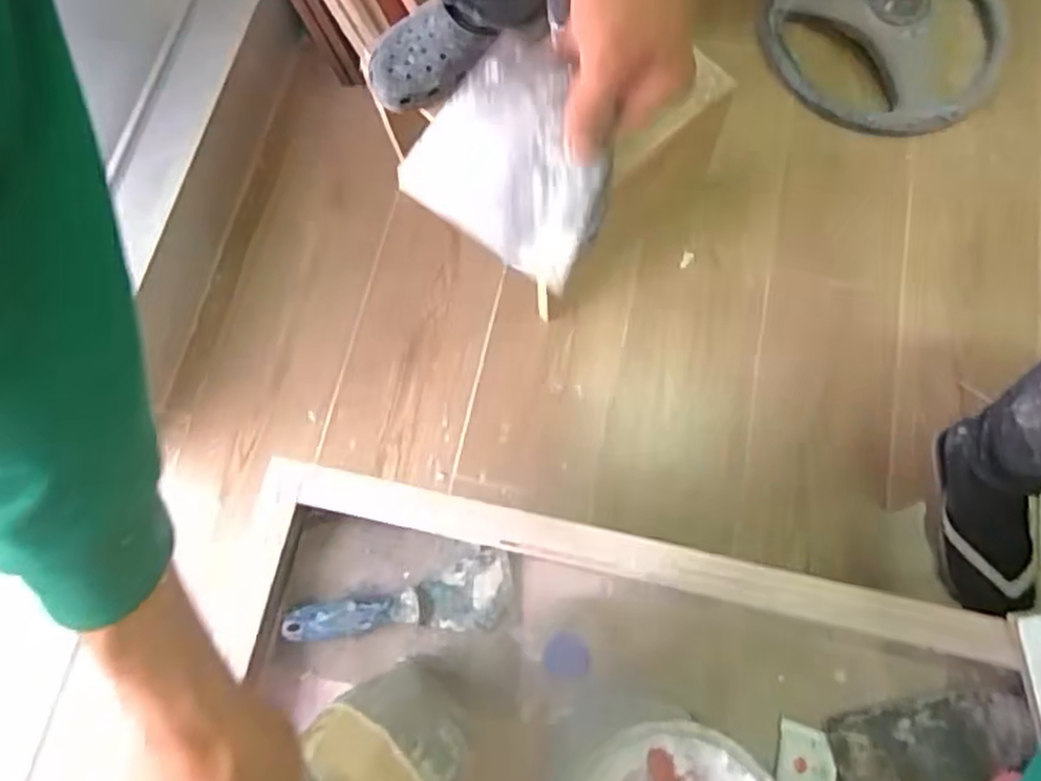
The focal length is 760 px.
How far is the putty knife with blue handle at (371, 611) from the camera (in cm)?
67.8
